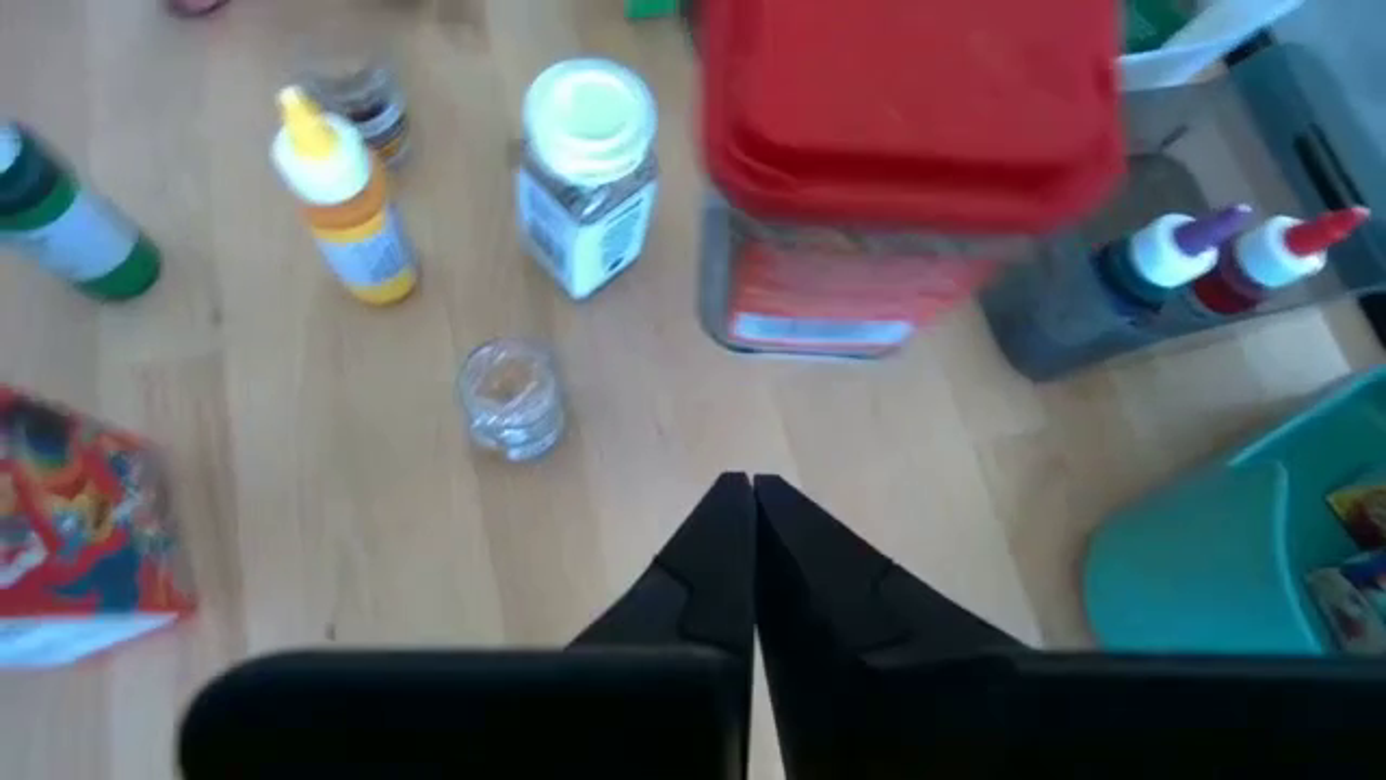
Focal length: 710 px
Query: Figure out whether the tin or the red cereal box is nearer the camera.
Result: It's the tin.
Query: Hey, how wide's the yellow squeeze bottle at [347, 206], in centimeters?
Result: roughly 3.2 cm
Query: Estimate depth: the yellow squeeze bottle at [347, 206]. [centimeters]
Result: 24.7 cm, roughly.
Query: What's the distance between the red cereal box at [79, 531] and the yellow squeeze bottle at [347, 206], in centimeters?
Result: approx 13.2 cm
